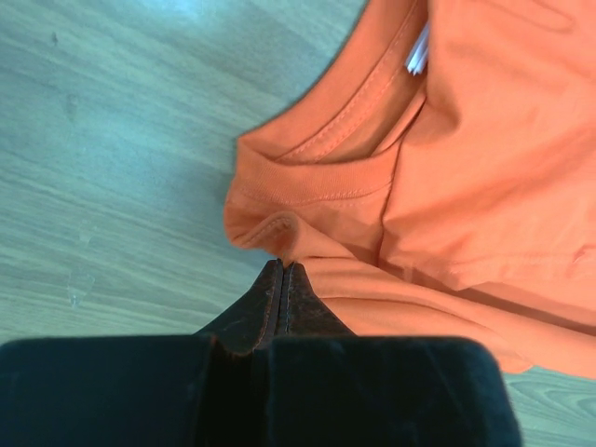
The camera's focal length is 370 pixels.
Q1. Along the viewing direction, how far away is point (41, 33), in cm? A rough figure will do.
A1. approx. 14 centimeters

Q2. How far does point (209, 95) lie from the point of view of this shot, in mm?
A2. approx. 160 millimeters

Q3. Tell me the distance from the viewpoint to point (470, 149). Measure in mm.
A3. approx. 185 millimeters

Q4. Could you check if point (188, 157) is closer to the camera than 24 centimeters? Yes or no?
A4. yes

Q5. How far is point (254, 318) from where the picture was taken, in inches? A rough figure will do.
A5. approx. 3 inches

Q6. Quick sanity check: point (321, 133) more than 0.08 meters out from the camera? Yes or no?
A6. yes

